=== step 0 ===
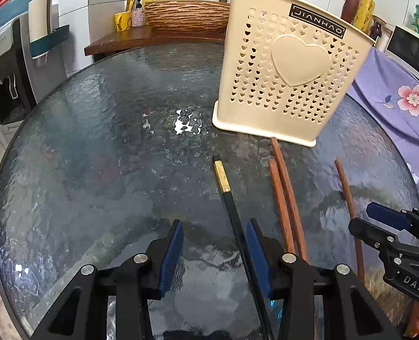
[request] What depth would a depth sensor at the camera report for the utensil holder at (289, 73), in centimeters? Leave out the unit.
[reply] 14.2
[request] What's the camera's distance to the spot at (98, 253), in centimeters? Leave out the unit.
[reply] 11.0
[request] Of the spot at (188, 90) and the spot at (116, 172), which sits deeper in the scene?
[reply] spot at (188, 90)
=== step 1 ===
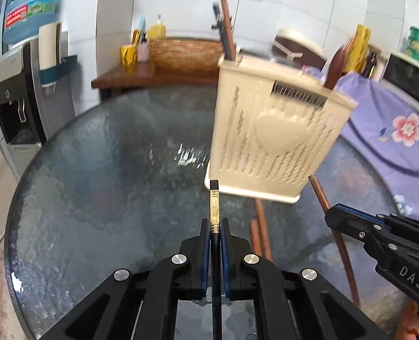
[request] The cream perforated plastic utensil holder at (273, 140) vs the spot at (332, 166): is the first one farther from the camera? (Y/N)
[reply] N.
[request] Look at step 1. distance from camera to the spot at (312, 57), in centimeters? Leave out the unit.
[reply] 71.2
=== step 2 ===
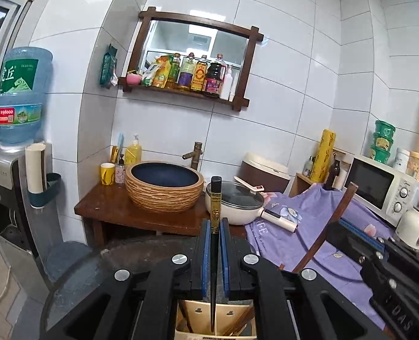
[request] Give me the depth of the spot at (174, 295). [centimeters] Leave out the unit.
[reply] 6.4
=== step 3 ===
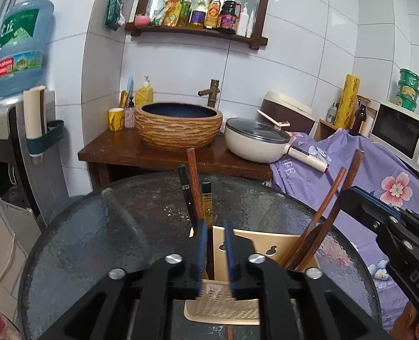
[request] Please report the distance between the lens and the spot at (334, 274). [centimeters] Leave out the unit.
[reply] 29.8
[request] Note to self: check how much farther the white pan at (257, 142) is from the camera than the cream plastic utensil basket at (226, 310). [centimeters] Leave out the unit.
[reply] 48.4
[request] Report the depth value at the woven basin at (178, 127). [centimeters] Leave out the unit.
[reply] 63.7
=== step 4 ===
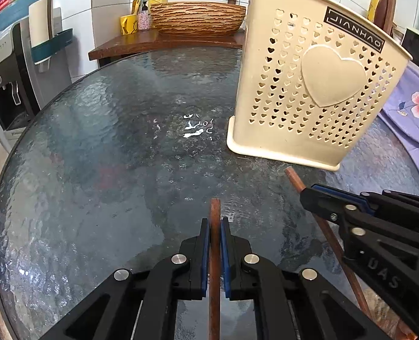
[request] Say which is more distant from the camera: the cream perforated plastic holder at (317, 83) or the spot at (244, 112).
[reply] spot at (244, 112)
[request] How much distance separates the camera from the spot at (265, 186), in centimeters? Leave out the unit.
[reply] 15.9
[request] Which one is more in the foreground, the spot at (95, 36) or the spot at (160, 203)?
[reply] spot at (160, 203)
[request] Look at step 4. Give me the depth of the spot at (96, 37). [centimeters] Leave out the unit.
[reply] 49.4
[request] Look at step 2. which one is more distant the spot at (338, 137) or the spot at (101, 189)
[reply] spot at (338, 137)
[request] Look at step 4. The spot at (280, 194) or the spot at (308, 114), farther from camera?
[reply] spot at (280, 194)
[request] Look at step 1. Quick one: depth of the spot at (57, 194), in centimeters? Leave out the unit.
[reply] 19.7
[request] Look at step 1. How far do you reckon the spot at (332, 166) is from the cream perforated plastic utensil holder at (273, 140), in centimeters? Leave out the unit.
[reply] 24.2
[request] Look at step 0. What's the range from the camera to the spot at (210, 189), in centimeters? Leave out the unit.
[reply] 15.7
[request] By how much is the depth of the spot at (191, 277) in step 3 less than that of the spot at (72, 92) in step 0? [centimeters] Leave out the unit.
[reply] 17.9
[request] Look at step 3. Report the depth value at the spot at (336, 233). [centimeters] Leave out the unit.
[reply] 41.7
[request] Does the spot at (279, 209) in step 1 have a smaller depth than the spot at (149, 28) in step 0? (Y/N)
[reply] Y.
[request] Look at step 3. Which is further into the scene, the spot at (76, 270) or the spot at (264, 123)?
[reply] spot at (264, 123)
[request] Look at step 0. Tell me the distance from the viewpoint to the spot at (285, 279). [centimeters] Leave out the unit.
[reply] 6.1
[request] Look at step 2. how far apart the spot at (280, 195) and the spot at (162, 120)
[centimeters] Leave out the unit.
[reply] 79.2
